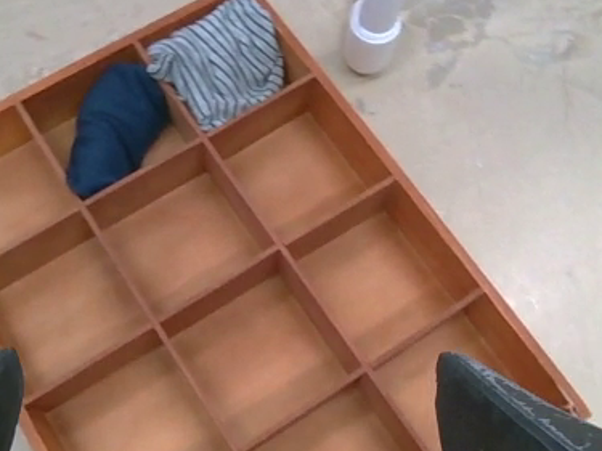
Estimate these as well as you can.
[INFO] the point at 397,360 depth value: 17.0 inches
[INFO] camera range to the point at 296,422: 16.1 inches
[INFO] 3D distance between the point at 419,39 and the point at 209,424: 12.3 inches
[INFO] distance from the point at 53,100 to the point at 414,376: 11.3 inches
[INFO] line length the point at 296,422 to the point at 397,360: 2.9 inches
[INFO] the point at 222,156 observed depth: 18.2 inches
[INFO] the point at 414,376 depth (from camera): 16.9 inches
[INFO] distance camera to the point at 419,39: 20.5 inches
